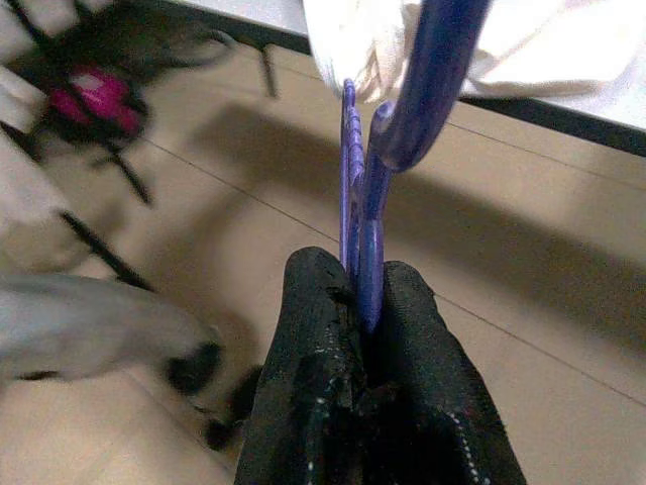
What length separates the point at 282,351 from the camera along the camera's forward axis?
0.063 metres

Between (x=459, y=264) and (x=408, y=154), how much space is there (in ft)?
3.106

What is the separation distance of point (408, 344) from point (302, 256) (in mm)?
29

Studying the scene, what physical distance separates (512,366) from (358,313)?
87.8cm

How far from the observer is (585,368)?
806 millimetres

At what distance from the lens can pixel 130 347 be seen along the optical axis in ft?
1.453

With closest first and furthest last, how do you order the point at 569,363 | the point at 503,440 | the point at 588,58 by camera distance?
the point at 503,440, the point at 588,58, the point at 569,363

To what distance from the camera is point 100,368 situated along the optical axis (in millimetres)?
418

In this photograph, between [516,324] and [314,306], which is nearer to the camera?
[314,306]

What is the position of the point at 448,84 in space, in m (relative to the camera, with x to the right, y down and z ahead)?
(0.016, -0.020, 0.054)

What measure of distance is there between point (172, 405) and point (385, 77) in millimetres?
852

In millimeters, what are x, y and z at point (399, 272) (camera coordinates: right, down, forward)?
(15, 7, 83)

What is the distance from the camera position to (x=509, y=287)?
2.984 feet

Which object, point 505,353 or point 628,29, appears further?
point 505,353

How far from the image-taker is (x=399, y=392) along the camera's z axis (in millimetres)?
60

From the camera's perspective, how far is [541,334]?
852mm

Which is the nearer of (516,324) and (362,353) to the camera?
(362,353)

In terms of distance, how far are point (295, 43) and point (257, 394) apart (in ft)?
0.994

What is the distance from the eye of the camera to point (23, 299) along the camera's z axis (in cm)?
35.1

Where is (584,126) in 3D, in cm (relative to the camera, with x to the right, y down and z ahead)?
(15.0, -6.3, 23.4)

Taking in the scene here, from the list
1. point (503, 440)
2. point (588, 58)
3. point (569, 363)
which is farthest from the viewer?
point (569, 363)

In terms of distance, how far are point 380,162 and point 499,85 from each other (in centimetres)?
20.4

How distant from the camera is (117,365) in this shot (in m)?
0.438
